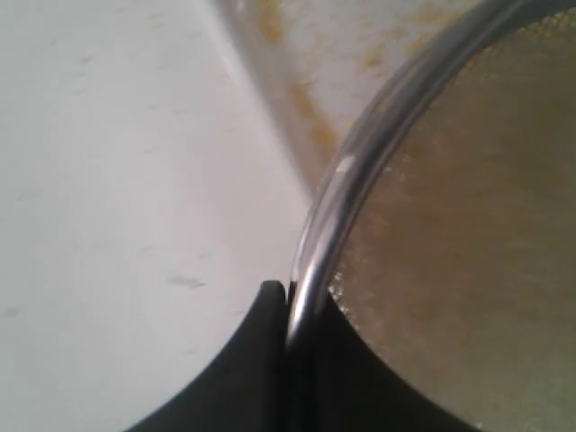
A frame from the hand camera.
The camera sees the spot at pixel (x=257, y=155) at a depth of 19.2 cm.
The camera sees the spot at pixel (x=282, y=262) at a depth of 20.4 cm.
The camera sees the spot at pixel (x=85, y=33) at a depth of 17.8 cm.
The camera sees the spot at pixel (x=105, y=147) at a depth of 18.9 cm.
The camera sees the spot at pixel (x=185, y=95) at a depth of 18.5 cm.
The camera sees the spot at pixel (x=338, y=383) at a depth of 7.1 cm.
